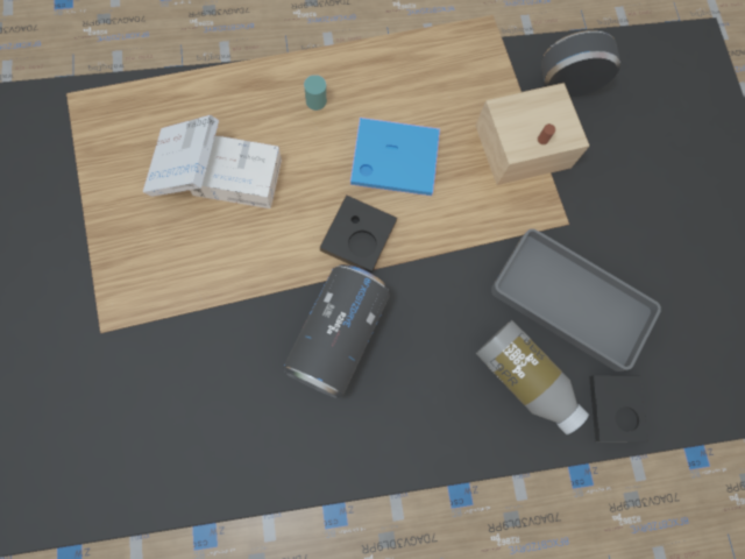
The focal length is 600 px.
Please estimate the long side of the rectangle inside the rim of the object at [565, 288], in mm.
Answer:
162 mm
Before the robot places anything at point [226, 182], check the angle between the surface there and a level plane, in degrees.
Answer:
0°
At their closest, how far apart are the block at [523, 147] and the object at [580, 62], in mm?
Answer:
14 mm
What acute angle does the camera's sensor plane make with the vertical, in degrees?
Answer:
74°
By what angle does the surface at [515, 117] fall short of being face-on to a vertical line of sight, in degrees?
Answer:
0°
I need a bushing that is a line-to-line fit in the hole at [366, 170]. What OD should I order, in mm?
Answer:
15 mm
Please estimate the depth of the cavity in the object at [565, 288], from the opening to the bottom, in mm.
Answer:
16 mm
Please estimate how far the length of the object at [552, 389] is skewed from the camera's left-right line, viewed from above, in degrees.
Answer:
48°
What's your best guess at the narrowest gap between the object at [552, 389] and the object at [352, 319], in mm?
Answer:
107 mm
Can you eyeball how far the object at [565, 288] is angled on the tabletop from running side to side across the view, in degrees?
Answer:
32°
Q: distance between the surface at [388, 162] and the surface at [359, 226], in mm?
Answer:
87 mm
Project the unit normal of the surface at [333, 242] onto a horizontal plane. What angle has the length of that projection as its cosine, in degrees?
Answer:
90°
